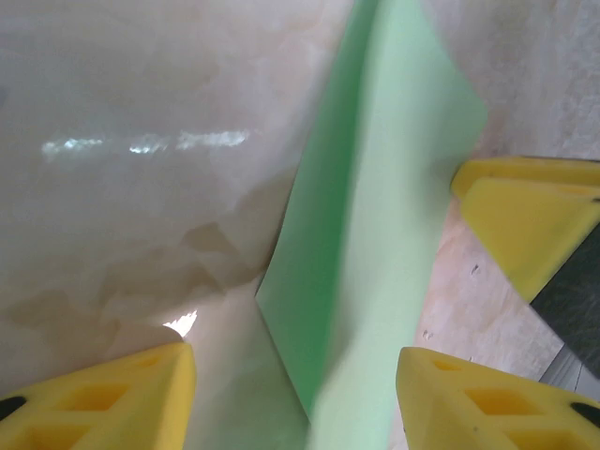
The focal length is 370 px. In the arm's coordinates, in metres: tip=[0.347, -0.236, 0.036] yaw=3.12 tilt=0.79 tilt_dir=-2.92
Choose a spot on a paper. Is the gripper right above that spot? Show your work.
Paper: at (375, 234)
Going straight down, the gripper lands at: (248, 331)
Error right in the image ≈ 0.056 m
Error up in the image ≈ 0.019 m
Image right, in the arm's axes = (cos(yaw), sin(yaw)) = (cos(3.12), sin(3.12)) = (-1.000, 0.022)
Image up, in the arm's axes = (-sin(yaw), cos(yaw)) = (-0.022, -1.000)
Move = error right × image right + error up × image up = 0.056 × (-1.000, 0.022) + 0.019 × (-0.022, -1.000) = (-0.056, -0.018) m
Target = tip + move = (0.347, -0.236) + (-0.056, -0.018) = (0.291, -0.254) m
Length of the move = √((-0.056)² + (-0.018)²) = 0.059 m
Lined up (within 0.02 m)? 0.059 ≥ 0.02, so no
